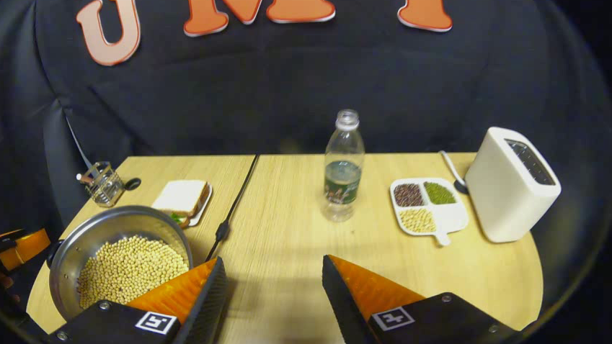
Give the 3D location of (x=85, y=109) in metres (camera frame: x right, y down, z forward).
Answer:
(-0.765, -0.270, 0.539)

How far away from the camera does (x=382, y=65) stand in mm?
529

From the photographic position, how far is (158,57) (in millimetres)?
479

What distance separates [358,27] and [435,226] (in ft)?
1.69

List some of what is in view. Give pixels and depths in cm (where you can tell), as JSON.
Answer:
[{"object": "water bottle", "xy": [343, 168]}, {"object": "white toaster", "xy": [511, 185]}, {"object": "pale wooden table", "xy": [282, 271], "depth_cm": 34.9}]

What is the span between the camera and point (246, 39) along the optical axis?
47.7 cm

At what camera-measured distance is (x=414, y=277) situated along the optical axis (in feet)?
1.04

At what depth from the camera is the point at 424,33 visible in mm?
451

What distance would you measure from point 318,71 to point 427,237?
0.48 metres

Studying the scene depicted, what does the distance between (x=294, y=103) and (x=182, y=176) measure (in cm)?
38.2

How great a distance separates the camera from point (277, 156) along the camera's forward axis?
0.65 m

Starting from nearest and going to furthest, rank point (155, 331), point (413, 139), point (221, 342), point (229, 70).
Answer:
point (155, 331), point (221, 342), point (229, 70), point (413, 139)

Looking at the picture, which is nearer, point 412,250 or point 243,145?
point 412,250

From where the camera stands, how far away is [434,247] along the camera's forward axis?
0.36m

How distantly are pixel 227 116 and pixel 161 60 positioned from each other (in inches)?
10.71

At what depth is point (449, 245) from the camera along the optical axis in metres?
0.36

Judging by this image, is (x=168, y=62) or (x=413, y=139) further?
(x=413, y=139)

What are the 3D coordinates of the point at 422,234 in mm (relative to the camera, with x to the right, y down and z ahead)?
(213, 123, 377)
